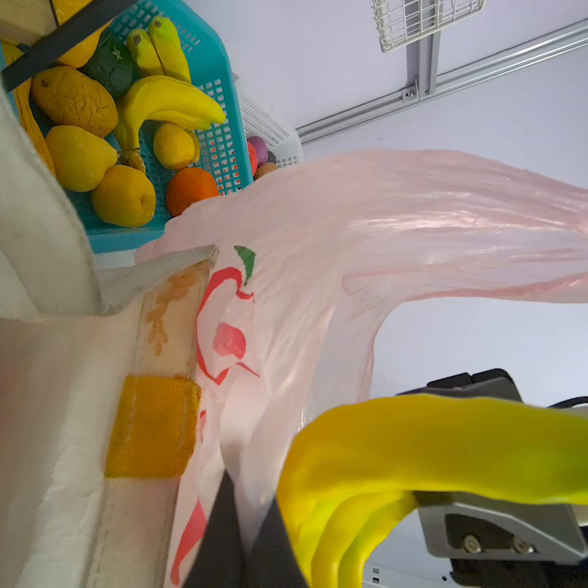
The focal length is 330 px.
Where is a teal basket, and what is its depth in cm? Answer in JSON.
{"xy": [225, 160], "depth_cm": 50.6}
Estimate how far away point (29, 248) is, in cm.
10.3
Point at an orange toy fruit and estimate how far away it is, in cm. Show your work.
Pixel: (193, 186)
Opposite edges: (166, 199), (212, 176)
Span in pixels = √((212 - 166)² + (199 - 176)²) = 51 px
True span ≈ 7.0 cm
Depth = focal length × true span / span in pixels = 330 × 7.0 / 51 = 45.3 cm
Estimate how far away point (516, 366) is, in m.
0.647
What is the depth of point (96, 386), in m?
0.158
